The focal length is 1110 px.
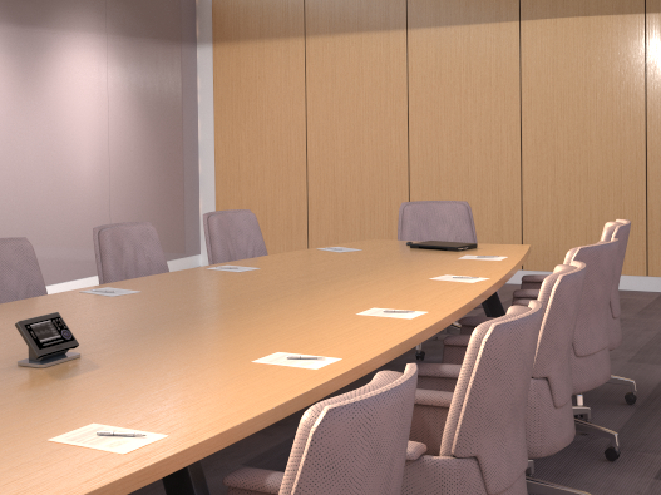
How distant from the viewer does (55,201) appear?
377 inches

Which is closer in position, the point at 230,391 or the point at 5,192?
the point at 230,391

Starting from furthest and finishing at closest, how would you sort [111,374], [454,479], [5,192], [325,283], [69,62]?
[69,62]
[5,192]
[325,283]
[111,374]
[454,479]

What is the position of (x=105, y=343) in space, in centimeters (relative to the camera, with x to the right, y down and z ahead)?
(-76, 32, 375)

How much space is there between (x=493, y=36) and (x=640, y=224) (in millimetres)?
2109

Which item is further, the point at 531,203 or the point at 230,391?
the point at 531,203

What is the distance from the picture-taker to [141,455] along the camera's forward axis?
2493 millimetres

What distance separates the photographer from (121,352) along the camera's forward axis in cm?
360

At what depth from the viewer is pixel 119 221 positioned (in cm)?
1043

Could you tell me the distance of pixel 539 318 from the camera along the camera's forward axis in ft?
10.5

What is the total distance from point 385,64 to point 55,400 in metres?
8.02

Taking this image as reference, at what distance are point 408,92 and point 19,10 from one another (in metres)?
3.69

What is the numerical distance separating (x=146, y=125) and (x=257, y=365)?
7653 millimetres

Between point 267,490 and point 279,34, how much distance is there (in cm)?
878

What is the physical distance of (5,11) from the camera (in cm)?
888

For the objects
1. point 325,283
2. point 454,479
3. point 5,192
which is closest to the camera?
point 454,479

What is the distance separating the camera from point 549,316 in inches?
153

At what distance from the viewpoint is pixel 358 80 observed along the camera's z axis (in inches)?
423

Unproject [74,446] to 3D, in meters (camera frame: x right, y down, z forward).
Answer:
(-0.59, 0.45, 2.56)

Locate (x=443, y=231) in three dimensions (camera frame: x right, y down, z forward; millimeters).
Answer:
(748, -113, 7478)

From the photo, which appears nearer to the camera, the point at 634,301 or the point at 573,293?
the point at 573,293

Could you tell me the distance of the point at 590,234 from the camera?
995cm

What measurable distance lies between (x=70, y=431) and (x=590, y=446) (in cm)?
313
